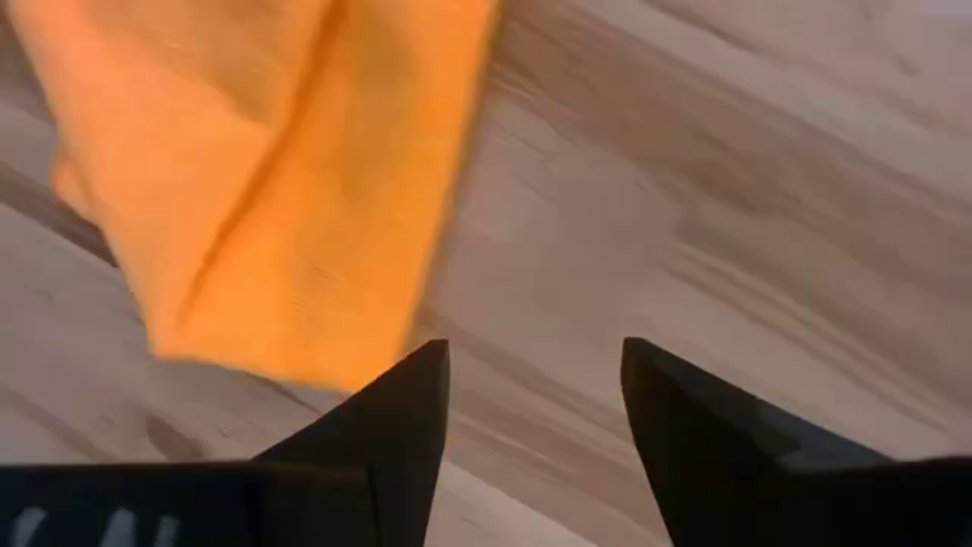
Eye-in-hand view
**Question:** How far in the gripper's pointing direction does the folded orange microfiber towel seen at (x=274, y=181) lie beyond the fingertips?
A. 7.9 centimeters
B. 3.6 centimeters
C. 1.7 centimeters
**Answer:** A

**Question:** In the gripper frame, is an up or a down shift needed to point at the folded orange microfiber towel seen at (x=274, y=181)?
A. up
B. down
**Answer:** A

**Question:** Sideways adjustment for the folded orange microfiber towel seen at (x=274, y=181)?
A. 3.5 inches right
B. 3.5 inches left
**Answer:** B

